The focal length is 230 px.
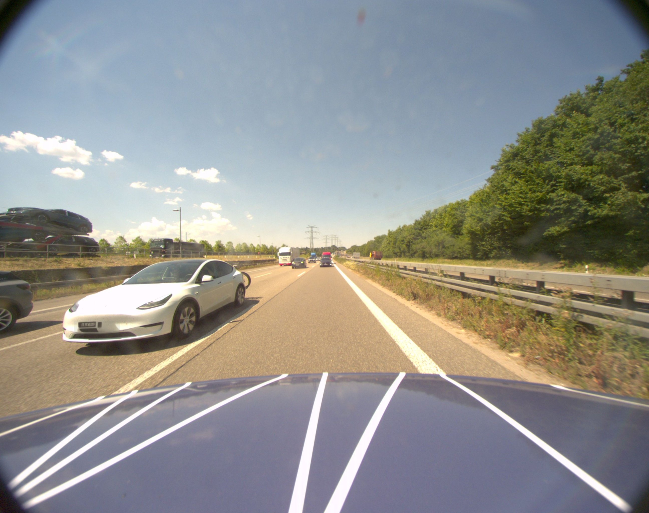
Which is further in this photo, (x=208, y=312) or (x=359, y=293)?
(x=359, y=293)

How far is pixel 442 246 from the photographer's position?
52736 millimetres

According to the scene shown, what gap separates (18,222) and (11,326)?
19.2 metres

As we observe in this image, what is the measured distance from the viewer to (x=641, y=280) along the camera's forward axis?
52.8 ft

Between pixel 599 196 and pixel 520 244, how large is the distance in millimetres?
10562

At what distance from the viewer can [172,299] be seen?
4.50 metres

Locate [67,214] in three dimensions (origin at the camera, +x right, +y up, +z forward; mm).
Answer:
(-21155, 3642, 18658)

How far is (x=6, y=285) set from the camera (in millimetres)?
5559

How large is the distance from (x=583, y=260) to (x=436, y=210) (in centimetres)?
4848

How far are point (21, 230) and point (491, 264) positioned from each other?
50733 mm

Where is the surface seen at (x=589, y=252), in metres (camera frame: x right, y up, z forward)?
(25.84, 0.69, 22.35)

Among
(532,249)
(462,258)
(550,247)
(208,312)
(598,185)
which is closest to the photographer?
(208,312)

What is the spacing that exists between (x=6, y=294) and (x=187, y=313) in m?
4.89

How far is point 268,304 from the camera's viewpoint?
8.32 meters

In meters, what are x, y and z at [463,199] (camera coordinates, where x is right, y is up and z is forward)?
(29.45, 12.81, 48.87)

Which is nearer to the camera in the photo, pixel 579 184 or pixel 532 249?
pixel 579 184

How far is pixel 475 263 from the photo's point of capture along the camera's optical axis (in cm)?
3937

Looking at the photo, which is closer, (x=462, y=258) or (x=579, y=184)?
(x=579, y=184)

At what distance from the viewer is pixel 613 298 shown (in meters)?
3.24

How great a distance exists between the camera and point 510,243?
32.9 meters

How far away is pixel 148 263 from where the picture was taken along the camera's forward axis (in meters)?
21.2

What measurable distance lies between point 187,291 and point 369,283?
1048 cm

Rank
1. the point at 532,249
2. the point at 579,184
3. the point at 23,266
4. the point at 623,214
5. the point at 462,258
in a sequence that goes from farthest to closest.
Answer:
the point at 462,258, the point at 532,249, the point at 579,184, the point at 623,214, the point at 23,266
